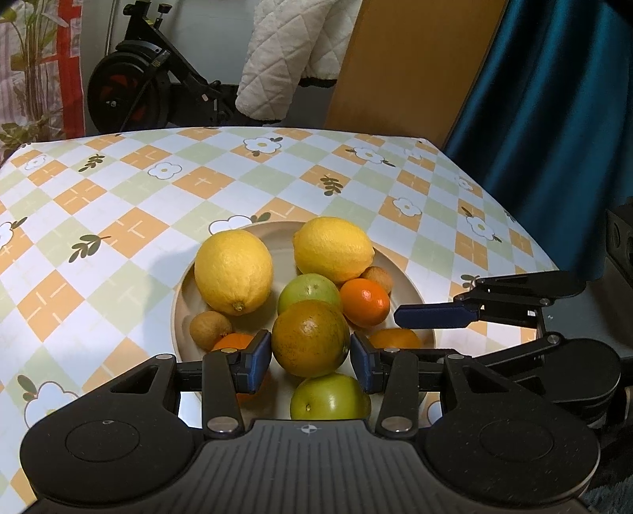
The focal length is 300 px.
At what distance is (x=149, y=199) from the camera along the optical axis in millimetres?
285

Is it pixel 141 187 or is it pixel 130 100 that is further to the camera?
pixel 130 100

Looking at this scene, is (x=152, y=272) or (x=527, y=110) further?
(x=527, y=110)

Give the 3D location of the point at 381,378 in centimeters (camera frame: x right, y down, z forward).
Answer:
(2.7, 4.1, 10.3)

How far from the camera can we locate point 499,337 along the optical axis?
272mm

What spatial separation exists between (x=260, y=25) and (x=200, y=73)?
0.630m

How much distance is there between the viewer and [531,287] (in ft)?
0.532

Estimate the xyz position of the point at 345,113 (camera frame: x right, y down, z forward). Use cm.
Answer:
(8.8, -38.2, 66.1)

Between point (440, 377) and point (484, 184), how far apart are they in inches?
26.94

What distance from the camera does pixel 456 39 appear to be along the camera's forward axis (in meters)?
0.464

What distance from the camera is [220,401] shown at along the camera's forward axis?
0.230 feet

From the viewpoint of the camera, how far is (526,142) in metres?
0.485

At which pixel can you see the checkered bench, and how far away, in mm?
(118, 197), 276 mm

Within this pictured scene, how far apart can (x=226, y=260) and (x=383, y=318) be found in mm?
127

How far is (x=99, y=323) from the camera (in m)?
0.184

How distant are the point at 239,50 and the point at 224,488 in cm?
141.2

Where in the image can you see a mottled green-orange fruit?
(309, 338)

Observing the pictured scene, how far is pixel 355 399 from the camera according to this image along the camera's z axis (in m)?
0.137

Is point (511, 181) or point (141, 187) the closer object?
point (141, 187)
